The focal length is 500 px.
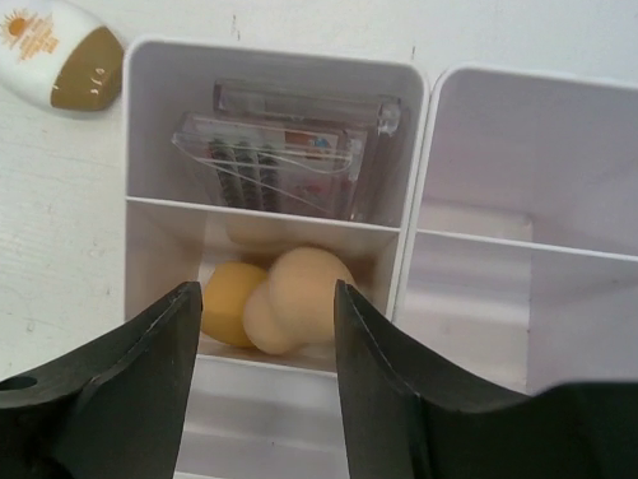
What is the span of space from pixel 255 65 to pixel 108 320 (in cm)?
17.6

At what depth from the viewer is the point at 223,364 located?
26.4 cm

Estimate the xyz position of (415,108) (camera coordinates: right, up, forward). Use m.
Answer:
(0.030, 0.041, 0.158)

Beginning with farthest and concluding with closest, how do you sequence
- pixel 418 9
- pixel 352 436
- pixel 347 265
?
pixel 418 9 > pixel 347 265 > pixel 352 436

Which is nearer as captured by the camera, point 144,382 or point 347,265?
point 144,382

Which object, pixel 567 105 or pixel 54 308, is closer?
pixel 567 105

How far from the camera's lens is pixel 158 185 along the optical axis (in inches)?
7.07

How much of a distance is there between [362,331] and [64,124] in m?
0.258

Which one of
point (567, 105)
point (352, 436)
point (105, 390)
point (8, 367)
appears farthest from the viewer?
point (8, 367)

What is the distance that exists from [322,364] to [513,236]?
14.6 cm

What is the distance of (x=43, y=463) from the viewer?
0.177 ft

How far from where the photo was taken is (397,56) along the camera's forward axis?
0.302 meters

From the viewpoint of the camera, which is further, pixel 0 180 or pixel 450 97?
pixel 0 180

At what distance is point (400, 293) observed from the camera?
0.166m

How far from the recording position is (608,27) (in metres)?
0.310

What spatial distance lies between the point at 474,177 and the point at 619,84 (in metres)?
0.091

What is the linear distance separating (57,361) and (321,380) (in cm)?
19.0

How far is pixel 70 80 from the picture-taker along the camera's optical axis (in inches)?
10.55

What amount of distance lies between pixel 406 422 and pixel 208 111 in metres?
0.139

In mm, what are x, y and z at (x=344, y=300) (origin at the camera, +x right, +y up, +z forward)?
(7, -16, 132)

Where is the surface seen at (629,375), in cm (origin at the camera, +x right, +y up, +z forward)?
(11.3, -4.9, 18.7)

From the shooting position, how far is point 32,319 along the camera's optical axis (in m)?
0.266

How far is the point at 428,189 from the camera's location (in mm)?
268
